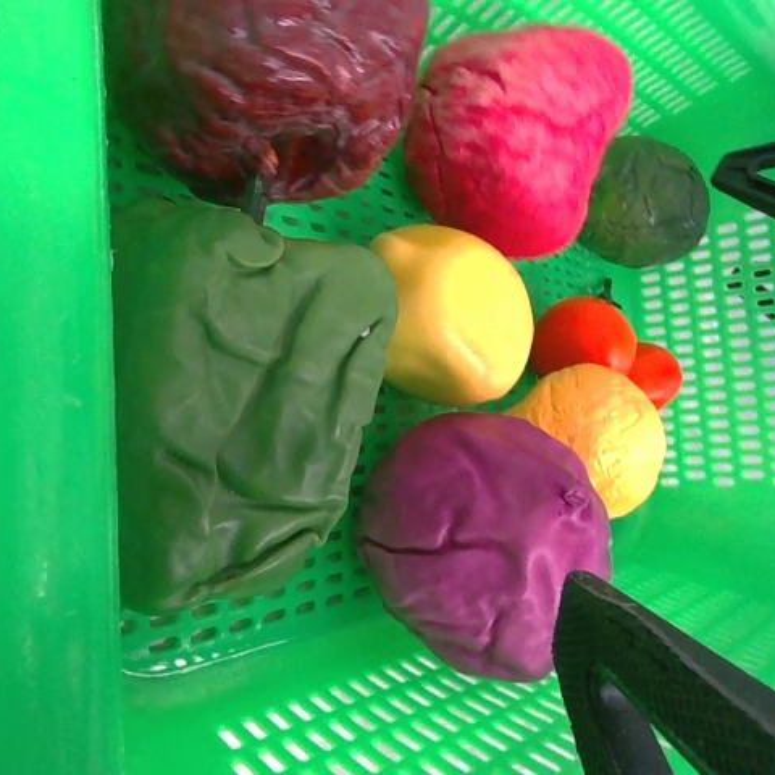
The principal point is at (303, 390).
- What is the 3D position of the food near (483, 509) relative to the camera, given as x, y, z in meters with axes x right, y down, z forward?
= [0.048, 0.031, 0.167]
